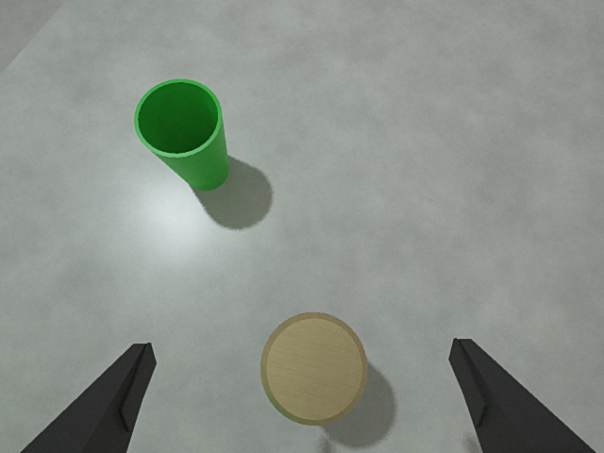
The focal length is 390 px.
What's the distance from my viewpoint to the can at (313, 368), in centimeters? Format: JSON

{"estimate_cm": 23.8}

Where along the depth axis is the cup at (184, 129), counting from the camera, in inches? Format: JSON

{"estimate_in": 14.2}

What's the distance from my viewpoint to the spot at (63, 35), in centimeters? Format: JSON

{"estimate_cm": 43.2}

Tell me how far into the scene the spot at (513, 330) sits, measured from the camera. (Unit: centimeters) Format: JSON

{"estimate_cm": 36.6}

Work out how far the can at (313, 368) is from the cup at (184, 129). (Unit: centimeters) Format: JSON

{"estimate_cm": 24.2}

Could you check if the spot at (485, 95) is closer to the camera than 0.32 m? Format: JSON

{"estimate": false}

